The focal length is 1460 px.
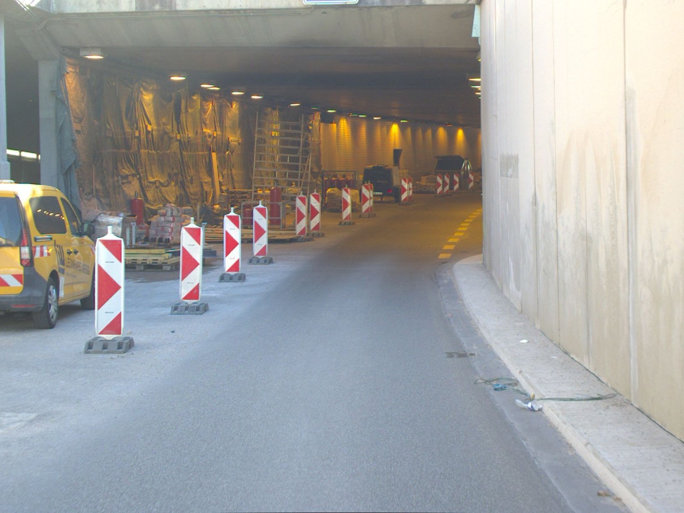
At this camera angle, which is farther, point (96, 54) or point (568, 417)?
point (96, 54)

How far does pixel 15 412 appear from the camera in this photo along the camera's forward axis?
11025 millimetres

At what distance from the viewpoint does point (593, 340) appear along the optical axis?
43.1ft

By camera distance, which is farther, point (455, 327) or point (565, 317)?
point (455, 327)

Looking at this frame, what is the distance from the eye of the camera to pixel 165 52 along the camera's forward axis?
32.7 meters

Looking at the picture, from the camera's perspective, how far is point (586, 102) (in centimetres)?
1300

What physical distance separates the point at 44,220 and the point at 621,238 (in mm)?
8276

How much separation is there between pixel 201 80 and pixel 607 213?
33.2m

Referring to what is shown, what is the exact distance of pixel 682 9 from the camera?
29.3 ft

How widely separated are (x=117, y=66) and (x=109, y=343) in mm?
20199

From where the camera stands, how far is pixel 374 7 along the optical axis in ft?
93.6

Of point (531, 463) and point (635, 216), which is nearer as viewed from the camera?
point (531, 463)

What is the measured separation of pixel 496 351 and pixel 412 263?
588 inches

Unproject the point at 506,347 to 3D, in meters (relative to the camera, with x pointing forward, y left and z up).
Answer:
(15.75, -1.76, -0.97)

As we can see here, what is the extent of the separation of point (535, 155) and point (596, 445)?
29.4 ft

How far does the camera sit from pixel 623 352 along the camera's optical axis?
1141 centimetres

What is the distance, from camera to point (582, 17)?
13.3 meters

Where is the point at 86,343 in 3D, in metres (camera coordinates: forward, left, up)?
(16.23, 2.83, -0.96)

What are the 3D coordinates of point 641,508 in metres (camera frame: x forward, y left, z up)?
(7.58, -1.55, -1.29)

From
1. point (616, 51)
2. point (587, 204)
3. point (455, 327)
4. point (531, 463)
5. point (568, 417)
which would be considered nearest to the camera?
point (531, 463)

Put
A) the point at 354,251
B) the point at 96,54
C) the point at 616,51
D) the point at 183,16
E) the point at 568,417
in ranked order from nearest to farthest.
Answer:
1. the point at 568,417
2. the point at 616,51
3. the point at 183,16
4. the point at 96,54
5. the point at 354,251

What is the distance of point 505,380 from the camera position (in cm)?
1307

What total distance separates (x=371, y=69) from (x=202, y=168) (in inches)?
326
